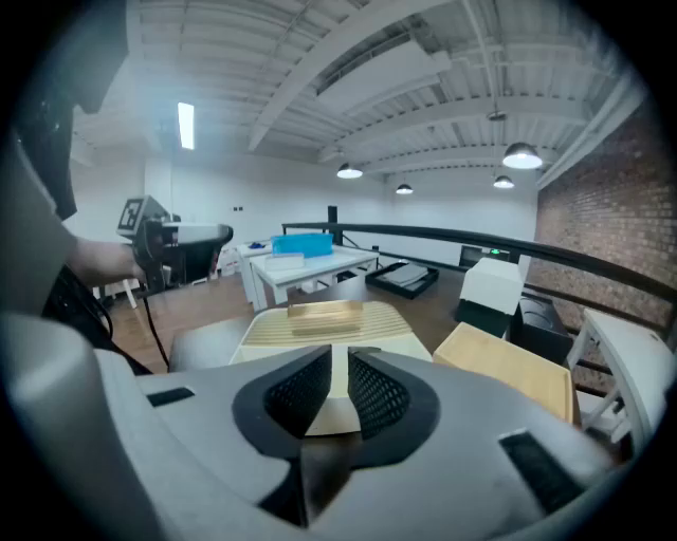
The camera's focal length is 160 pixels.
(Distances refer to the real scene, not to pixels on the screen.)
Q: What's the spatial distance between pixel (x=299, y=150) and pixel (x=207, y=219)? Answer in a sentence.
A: The actual distance between pixel (x=299, y=150) and pixel (x=207, y=219) is close to 3.01 m.
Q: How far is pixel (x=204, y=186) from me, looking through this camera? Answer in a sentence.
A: The camera's distance to pixel (x=204, y=186) comes out to 2.82 m.
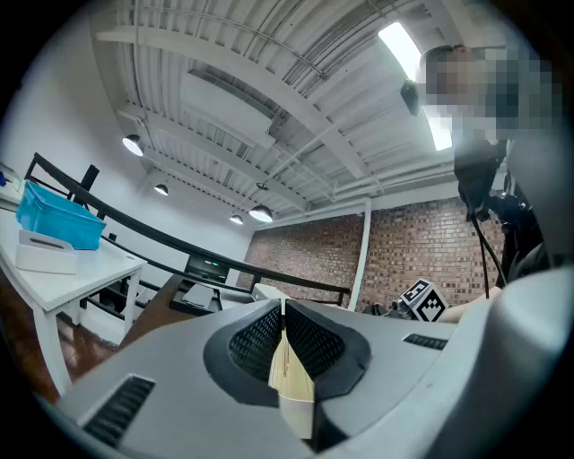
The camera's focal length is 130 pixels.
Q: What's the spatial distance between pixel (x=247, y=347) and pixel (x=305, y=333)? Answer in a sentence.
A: The actual distance between pixel (x=247, y=347) and pixel (x=305, y=333) is close to 0.04 m.
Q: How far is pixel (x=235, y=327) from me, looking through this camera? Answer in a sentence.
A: The camera's distance to pixel (x=235, y=327) comes out to 0.06 m.
